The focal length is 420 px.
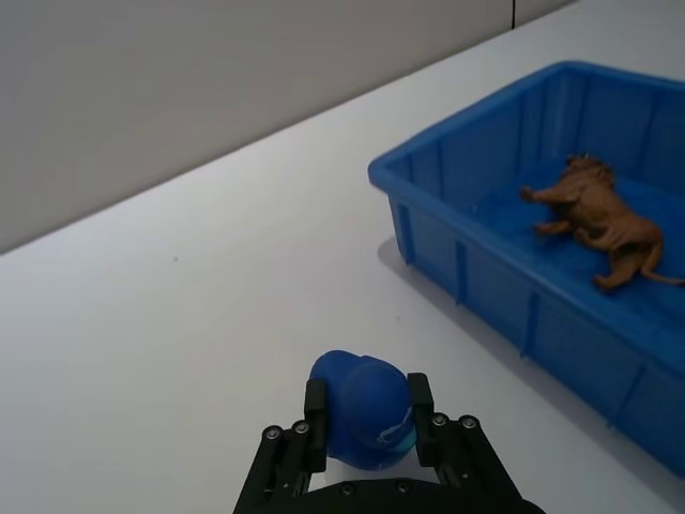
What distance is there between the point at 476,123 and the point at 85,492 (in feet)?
0.99

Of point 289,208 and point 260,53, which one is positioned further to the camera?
point 260,53

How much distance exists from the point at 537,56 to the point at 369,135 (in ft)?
0.75

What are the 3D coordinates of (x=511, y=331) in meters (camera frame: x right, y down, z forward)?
(0.085, 0.041, 0.214)

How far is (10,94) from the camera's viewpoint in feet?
1.17

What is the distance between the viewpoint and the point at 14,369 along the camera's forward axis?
0.28 metres

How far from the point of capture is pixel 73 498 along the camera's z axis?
21.0 cm

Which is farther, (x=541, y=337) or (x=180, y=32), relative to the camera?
(x=180, y=32)

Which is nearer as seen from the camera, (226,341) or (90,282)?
(226,341)

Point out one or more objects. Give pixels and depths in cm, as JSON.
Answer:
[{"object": "dark-blue doll", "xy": [364, 411], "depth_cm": 15.4}]

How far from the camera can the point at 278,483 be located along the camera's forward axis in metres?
0.13

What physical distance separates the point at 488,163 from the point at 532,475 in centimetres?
19.4

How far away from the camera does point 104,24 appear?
0.36 metres

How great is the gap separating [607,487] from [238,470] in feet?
0.53

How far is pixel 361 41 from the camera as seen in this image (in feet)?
1.57

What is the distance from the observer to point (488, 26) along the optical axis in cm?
55.0

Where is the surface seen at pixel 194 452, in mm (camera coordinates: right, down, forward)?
(-78, 104, 216)

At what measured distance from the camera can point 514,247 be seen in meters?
0.17
